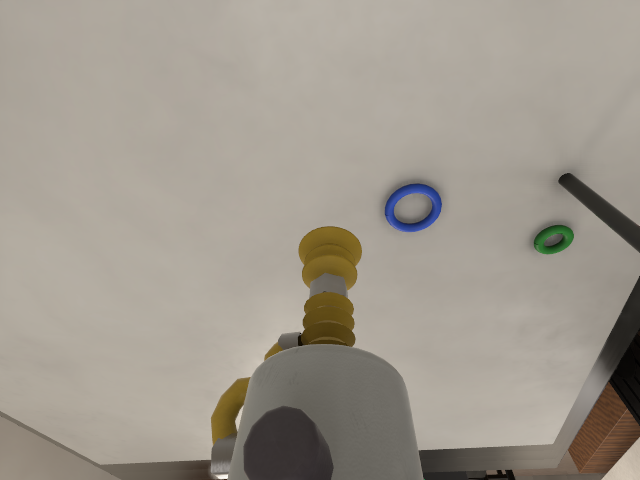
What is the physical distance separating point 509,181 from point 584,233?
0.483 feet

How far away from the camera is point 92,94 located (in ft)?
1.116

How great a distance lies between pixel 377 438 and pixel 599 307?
64.2cm

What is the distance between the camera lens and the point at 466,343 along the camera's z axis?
58.9 cm

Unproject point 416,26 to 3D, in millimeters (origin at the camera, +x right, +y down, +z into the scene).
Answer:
(89, -197, 292)

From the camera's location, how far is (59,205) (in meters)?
0.431

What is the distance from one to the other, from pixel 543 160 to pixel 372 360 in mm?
404

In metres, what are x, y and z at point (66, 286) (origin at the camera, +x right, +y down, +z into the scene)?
(-0.427, 0.078, 0.533)

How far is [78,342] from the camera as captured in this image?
637mm

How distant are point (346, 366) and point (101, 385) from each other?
0.912m

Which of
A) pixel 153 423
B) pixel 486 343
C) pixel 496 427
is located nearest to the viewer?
pixel 486 343

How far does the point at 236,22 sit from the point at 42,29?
18.9 centimetres

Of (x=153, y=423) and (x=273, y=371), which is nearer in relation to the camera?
(x=273, y=371)

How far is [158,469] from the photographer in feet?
3.730

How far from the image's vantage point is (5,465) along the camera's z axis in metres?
0.995

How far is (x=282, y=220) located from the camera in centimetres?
43.2

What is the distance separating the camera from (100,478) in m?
1.286

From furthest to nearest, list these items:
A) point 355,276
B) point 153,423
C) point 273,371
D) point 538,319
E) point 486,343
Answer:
point 153,423 → point 486,343 → point 538,319 → point 355,276 → point 273,371

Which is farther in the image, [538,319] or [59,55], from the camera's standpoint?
[538,319]

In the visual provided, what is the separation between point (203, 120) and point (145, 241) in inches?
8.53

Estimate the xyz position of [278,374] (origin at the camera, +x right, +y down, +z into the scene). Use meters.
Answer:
(-0.009, 0.028, 0.067)

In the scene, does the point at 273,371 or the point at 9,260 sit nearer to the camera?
the point at 273,371

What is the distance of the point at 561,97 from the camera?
0.324 metres
